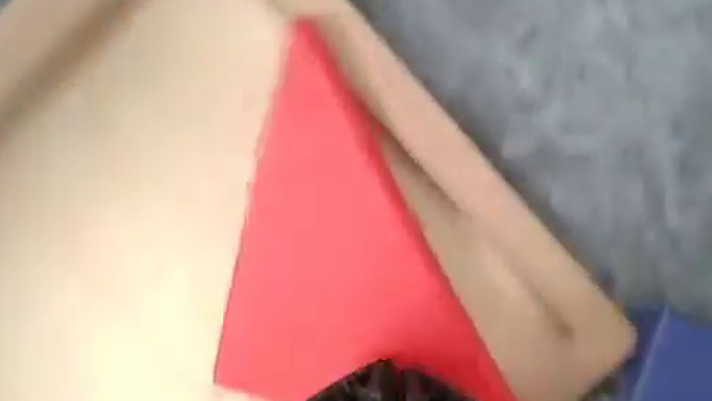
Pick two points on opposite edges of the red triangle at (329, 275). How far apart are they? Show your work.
True size ≈ 4.3 cm
Opposite edges: (222, 331), (420, 229)
Size in pixels = √((420 - 222)² + (331 - 229)²) = 223 px
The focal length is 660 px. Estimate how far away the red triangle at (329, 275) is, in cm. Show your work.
Depth = focal length · true size / size in pixels = 660 · 4.3 / 223 = 12.7 cm
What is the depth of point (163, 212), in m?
0.128
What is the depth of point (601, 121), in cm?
12.8
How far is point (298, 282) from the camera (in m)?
0.125
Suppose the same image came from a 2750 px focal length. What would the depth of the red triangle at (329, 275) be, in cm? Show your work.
Depth = focal length · true size / size in pixels = 2750 · 4.3 / 223 = 53.0 cm
